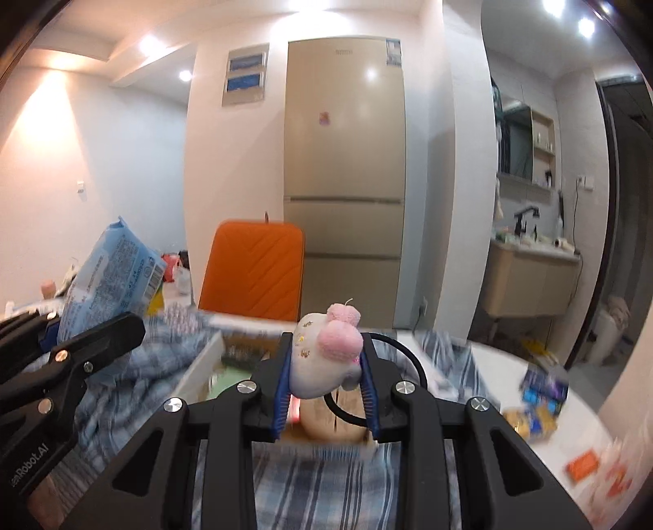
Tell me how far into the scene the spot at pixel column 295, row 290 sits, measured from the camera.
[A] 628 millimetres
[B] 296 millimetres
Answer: [A]
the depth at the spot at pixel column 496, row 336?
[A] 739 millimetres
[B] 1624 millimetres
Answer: [B]
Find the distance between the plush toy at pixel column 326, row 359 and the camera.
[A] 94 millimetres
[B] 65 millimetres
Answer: [A]
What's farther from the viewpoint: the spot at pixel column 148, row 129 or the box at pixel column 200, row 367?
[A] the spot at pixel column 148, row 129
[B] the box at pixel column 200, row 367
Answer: [A]
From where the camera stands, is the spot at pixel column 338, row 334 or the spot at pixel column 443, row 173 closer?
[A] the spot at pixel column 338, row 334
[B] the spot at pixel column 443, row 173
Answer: [A]
